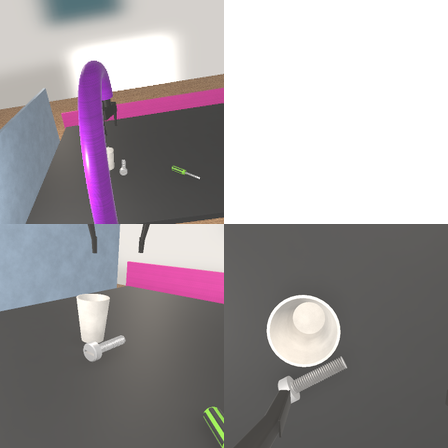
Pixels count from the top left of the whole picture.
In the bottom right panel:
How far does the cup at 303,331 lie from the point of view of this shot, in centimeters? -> 32.7 cm
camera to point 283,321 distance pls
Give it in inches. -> 10.7 in
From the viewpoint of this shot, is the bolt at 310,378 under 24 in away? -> Yes
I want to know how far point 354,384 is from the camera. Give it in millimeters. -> 354 mm
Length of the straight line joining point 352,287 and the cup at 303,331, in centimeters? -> 9.4 cm
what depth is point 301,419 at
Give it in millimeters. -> 363 mm
